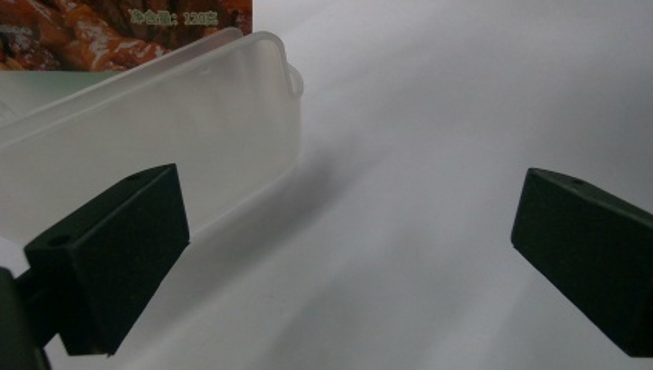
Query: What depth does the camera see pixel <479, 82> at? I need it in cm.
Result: 24.3 cm.
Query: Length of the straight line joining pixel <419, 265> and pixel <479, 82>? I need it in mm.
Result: 155 mm.
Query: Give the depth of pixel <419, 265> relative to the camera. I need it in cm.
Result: 16.2 cm.
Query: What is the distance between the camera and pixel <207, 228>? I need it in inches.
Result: 7.1 in.
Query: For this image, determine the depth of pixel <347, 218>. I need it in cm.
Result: 18.0 cm.
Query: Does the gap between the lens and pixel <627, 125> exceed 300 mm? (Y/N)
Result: N.
